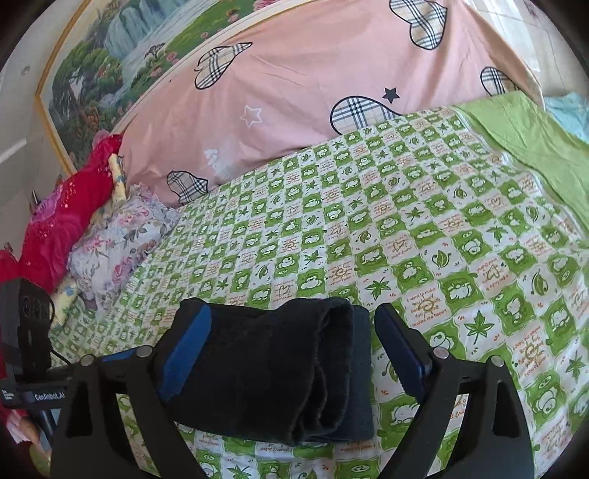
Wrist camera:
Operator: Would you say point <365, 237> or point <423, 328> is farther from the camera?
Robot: Point <365, 237>.
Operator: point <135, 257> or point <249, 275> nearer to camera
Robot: Point <249, 275>.
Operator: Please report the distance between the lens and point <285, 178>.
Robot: 50.9 centimeters.
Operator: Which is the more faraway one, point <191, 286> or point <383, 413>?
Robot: Point <191, 286>.
